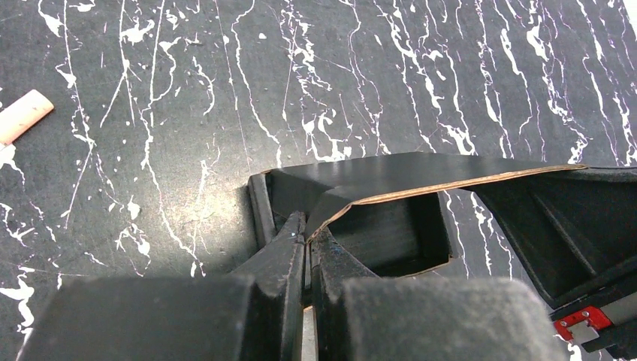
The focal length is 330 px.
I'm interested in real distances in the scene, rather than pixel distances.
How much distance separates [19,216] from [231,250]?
0.108 m

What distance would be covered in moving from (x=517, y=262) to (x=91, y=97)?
13.75 inches

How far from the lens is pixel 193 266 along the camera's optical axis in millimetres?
188

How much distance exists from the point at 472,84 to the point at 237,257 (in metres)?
0.269

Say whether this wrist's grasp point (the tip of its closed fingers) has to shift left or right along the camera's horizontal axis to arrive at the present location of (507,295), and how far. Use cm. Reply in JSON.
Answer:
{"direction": "right", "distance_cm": 2.2}

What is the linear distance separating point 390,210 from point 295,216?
111 mm

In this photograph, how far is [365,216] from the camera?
22.6 cm

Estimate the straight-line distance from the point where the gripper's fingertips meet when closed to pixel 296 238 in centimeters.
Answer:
3.6

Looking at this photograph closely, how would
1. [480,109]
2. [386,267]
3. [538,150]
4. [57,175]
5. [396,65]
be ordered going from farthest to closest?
[538,150], [480,109], [396,65], [386,267], [57,175]

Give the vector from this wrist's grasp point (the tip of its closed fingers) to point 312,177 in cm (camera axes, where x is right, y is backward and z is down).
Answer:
(0.2, -1.2, -2.1)

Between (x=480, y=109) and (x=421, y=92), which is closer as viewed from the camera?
(x=421, y=92)

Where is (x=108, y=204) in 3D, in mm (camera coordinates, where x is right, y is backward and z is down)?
(-113, -178, 11)

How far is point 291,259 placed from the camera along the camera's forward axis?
0.305 ft

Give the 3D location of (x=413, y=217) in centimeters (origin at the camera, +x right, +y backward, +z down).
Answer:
(7.4, -23.8, 2.5)

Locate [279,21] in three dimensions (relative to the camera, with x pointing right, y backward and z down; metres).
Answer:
(-0.025, -0.242, -0.121)

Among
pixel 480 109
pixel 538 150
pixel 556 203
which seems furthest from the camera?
pixel 538 150

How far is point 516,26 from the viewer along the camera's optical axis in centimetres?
35.8

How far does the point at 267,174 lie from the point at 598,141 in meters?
0.401

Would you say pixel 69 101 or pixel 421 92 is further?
pixel 421 92

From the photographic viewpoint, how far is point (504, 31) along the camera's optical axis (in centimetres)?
34.7

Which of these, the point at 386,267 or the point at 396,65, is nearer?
the point at 386,267

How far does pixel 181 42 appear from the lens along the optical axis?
211mm

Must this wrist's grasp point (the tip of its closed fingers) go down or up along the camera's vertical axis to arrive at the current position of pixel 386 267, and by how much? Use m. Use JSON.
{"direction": "down", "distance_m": 0.041}

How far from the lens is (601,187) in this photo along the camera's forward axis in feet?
0.443

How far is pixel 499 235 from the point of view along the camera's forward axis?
0.939 feet

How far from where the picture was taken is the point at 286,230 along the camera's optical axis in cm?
12.2
